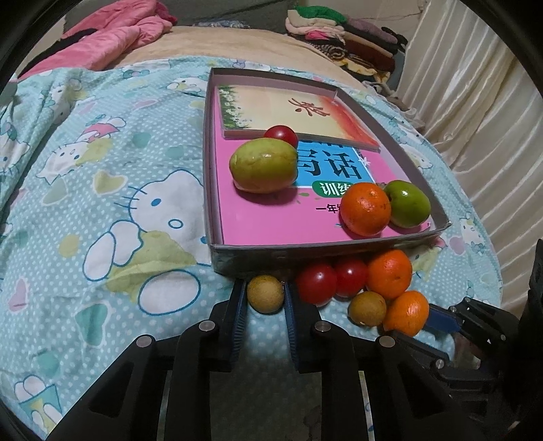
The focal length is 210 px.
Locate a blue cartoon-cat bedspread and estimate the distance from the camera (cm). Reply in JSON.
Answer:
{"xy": [119, 170], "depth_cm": 13.5}

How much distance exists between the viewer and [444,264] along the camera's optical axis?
0.169m

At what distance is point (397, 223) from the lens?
16.2 centimetres

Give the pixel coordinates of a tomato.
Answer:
[281,135]

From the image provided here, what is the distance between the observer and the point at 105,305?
0.289 feet

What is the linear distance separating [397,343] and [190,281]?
10.4 cm

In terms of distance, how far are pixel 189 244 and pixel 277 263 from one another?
0.180ft

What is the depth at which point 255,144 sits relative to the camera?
5.23 inches

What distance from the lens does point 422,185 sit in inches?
7.35

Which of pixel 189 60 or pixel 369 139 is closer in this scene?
pixel 369 139

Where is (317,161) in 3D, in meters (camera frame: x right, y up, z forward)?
(0.049, 0.070, 0.194)

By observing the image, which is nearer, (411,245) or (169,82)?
(411,245)

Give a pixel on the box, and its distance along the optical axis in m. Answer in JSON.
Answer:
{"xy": [238, 261], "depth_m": 0.108}

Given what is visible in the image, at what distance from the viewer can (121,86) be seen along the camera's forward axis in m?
0.213

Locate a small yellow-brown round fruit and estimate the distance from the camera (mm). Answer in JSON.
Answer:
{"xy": [265, 299], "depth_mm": 109}

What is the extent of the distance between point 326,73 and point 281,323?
0.665m

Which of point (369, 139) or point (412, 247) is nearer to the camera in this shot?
point (412, 247)

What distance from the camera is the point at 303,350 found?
0.068m

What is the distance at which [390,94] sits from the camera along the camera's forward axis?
1110 millimetres

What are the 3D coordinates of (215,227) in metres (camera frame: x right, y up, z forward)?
(-0.031, 0.003, 0.123)

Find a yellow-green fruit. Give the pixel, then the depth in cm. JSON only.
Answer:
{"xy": [263, 165], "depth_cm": 12.9}

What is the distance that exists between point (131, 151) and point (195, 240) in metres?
0.114

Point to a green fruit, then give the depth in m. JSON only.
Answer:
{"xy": [409, 204], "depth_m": 0.148}
